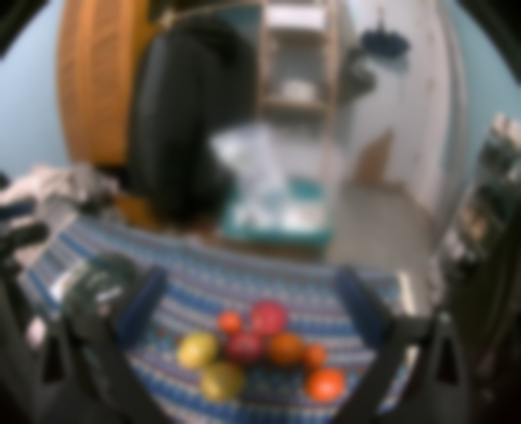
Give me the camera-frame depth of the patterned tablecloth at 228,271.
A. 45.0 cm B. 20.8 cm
A. 45.0 cm
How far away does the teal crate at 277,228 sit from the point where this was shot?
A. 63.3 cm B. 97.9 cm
A. 63.3 cm
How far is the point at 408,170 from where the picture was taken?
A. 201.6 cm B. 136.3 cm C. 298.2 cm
B. 136.3 cm
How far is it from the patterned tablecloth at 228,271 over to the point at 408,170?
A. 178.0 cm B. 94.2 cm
A. 178.0 cm
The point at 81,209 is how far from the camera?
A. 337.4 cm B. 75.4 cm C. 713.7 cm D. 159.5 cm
B. 75.4 cm
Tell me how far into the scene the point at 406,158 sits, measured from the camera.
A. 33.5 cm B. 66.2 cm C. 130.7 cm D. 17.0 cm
C. 130.7 cm
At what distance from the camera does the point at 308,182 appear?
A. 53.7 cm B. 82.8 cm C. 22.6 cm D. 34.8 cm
B. 82.8 cm
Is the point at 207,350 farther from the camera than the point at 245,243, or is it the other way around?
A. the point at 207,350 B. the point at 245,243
B. the point at 245,243
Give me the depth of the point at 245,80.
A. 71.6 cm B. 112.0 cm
A. 71.6 cm
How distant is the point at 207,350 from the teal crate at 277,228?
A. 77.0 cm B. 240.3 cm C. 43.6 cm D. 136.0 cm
C. 43.6 cm
